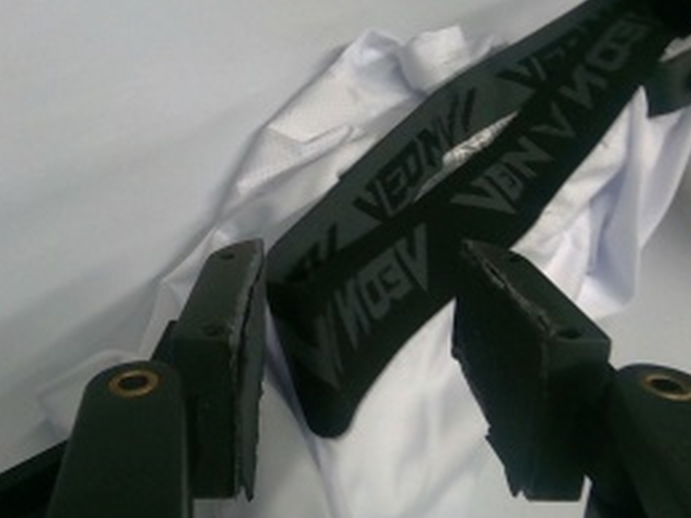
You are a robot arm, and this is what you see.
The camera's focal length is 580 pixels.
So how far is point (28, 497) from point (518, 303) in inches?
2.6 inches.
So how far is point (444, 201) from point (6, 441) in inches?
5.8 inches.
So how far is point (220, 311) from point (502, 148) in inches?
6.3 inches.
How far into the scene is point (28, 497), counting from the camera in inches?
2.5 inches.
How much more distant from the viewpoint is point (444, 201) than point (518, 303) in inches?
4.4 inches.
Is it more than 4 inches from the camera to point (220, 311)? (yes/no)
No.
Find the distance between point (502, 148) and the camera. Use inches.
8.4 inches.
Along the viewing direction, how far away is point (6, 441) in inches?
5.9 inches.
